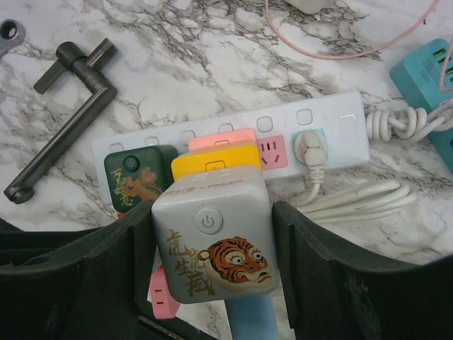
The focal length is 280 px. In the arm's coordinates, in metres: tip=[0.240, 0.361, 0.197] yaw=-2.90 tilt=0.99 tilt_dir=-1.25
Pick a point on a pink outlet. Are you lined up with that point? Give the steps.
Pink outlet: at (272, 150)
Spot straight below the gripper: (217, 208)
Error right in the image: about 0.036 m
Error up in the image: about 0.057 m
Image right, in the arm's axes = (cos(yaw), sin(yaw)) = (cos(-2.90), sin(-2.90)) = (-0.971, -0.239)
Image up, in the arm's axes = (-sin(yaw), cos(yaw)) = (0.239, -0.971)
Move = error right * image right + error up * image up = 0.036 * (-0.971, -0.239) + 0.057 * (0.239, -0.971) = (-0.021, -0.064) m
Target = tip + move = (0.240, 0.361) + (-0.021, -0.064) = (0.219, 0.297) m
Length of the move = sqrt((-0.021)^2 + (-0.064)^2) = 0.067 m
Lined up (within 0.02 m)? 0.067 >= 0.02, so no
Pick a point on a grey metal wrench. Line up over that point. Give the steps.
Grey metal wrench: at (13, 27)
Spot straight below the gripper: (217, 208)
Error right in the image: about -0.316 m
Error up in the image: about 0.249 m
Image right, in the arm's axes = (cos(yaw), sin(yaw)) = (cos(-2.90), sin(-2.90)) = (-0.971, -0.239)
Image up, in the arm's axes = (-sin(yaw), cos(yaw)) = (0.239, -0.971)
Move = error right * image right + error up * image up = -0.316 * (-0.971, -0.239) + 0.249 * (0.239, -0.971) = (0.366, -0.166) m
Target = tip + move = (0.240, 0.361) + (0.366, -0.166) = (0.606, 0.195) m
Length of the move = sqrt(0.366^2 + (-0.166)^2) = 0.402 m
Lined up to begin with (within 0.02 m)? 0.402 >= 0.02, so no
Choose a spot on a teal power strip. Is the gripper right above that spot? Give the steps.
Teal power strip: at (415, 76)
Spot straight below the gripper: (217, 208)
Error right in the image: about 0.186 m
Error up in the image: about 0.131 m
Image right, in the arm's axes = (cos(yaw), sin(yaw)) = (cos(-2.90), sin(-2.90)) = (-0.971, -0.239)
Image up, in the arm's axes = (-sin(yaw), cos(yaw)) = (0.239, -0.971)
Move = error right * image right + error up * image up = 0.186 * (-0.971, -0.239) + 0.131 * (0.239, -0.971) = (-0.149, -0.172) m
Target = tip + move = (0.240, 0.361) + (-0.149, -0.172) = (0.091, 0.189) m
Length of the move = sqrt((-0.149)^2 + (-0.172)^2) = 0.228 m
Lined up (within 0.02 m)? 0.228 >= 0.02, so no
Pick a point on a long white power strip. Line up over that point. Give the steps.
Long white power strip: at (335, 116)
Spot straight below the gripper: (217, 208)
Error right in the image: about 0.101 m
Error up in the image: about 0.089 m
Image right, in the arm's axes = (cos(yaw), sin(yaw)) = (cos(-2.90), sin(-2.90)) = (-0.971, -0.239)
Image up, in the arm's axes = (-sin(yaw), cos(yaw)) = (0.239, -0.971)
Move = error right * image right + error up * image up = 0.101 * (-0.971, -0.239) + 0.089 * (0.239, -0.971) = (-0.077, -0.111) m
Target = tip + move = (0.240, 0.361) + (-0.077, -0.111) = (0.163, 0.250) m
Length of the move = sqrt((-0.077)^2 + (-0.111)^2) = 0.135 m
Lined up to begin with (within 0.02 m)? 0.135 >= 0.02, so no
